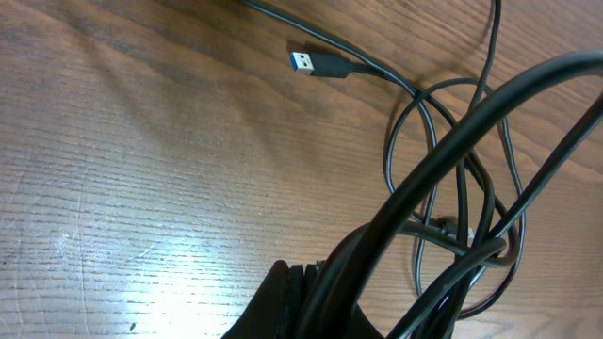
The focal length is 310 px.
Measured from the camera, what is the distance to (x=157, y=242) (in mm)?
187

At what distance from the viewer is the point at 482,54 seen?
0.846 feet

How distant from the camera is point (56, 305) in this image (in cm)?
17.2

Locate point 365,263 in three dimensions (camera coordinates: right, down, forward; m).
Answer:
(0.014, 0.021, 0.069)

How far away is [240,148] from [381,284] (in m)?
0.171

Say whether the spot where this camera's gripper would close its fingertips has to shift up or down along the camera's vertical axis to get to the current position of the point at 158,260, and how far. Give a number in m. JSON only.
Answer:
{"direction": "down", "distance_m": 0.023}

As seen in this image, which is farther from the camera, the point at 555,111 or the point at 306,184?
the point at 555,111

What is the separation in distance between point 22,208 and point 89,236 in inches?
1.33

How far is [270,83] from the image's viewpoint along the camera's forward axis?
194mm

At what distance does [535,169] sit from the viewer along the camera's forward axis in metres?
0.318

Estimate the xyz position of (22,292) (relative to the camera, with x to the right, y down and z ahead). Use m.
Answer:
(-0.153, 0.067, 0.165)

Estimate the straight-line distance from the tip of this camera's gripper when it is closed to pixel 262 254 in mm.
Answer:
127

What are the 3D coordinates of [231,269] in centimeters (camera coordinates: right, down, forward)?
(-5.0, 6.8, 20.9)

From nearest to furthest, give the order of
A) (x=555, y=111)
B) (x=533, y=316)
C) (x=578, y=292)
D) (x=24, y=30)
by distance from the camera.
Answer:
(x=24, y=30) < (x=555, y=111) < (x=533, y=316) < (x=578, y=292)

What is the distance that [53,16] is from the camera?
147 millimetres

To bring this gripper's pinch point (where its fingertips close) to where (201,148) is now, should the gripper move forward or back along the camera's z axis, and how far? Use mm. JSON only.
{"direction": "forward", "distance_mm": 91}

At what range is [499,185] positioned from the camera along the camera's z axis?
0.987 ft

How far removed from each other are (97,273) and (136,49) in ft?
0.426

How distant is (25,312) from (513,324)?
458mm

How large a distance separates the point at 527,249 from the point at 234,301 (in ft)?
1.069

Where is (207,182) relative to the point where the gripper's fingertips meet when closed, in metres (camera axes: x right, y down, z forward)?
(-0.059, -0.026, 0.096)

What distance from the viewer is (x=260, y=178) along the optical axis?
20.4 cm

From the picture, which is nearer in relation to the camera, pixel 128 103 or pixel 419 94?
pixel 128 103

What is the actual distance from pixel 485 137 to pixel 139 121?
28.2 centimetres

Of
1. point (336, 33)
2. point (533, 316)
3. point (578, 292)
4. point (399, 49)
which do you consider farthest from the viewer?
point (578, 292)

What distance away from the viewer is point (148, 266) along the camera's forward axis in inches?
7.38

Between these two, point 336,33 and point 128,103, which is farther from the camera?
point 336,33
